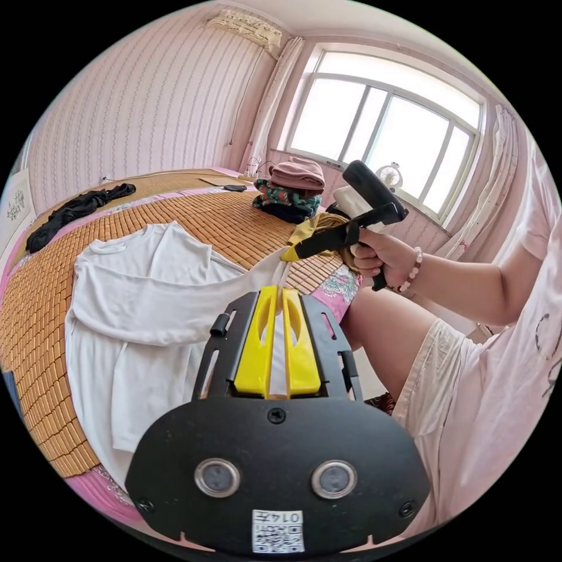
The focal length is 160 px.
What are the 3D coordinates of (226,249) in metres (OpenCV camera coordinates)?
(-0.167, -0.111, 0.467)

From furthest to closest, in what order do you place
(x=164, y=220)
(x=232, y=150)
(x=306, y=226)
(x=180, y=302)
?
(x=232, y=150) > (x=306, y=226) > (x=164, y=220) > (x=180, y=302)

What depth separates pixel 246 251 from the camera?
485mm

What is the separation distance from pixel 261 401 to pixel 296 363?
2.5cm

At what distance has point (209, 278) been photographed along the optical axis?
13.93 inches

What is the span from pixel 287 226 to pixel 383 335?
0.582 metres

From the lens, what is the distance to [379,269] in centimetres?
23.6

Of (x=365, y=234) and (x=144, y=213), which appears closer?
(x=365, y=234)

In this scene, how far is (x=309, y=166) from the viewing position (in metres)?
0.749

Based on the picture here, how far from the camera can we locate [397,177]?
114.9 centimetres

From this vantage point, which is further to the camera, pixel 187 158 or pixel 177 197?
pixel 187 158

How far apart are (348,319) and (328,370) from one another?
0.456 metres

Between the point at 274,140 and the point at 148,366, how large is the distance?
2.488m

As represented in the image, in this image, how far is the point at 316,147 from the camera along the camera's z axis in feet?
5.136

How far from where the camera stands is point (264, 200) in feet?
2.561

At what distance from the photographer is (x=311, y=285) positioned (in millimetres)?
449

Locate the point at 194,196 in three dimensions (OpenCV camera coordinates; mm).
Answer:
(-484, -489, 741)

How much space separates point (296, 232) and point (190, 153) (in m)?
1.760

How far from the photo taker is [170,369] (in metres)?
0.196

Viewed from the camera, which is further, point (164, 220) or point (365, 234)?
point (164, 220)

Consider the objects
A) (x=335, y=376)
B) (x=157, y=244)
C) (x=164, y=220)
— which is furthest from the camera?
(x=164, y=220)

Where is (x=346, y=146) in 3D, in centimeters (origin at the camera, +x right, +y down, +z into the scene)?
(72.2, -159.2, 136.8)

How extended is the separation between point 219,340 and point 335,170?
208.1cm
